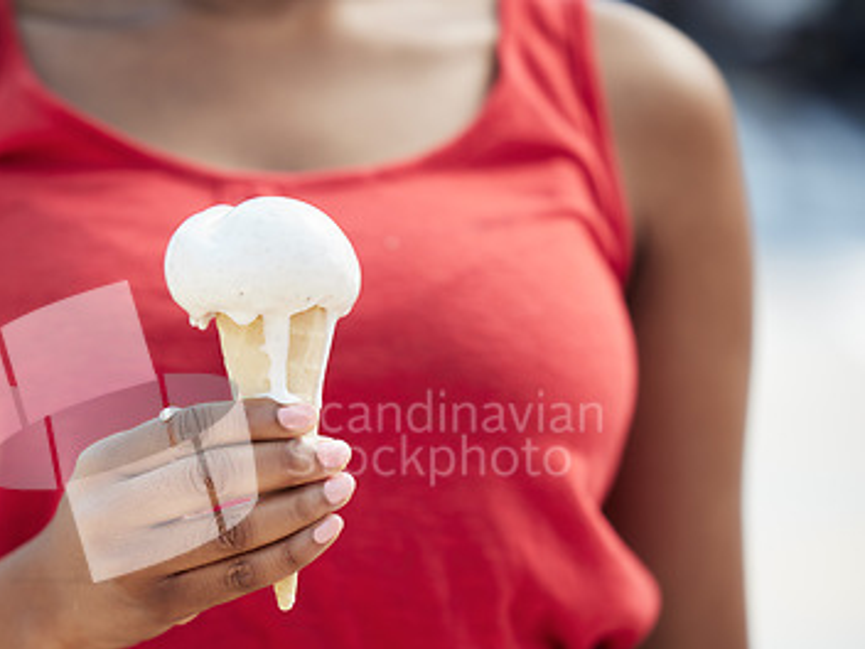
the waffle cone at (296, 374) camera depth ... 31 inches.
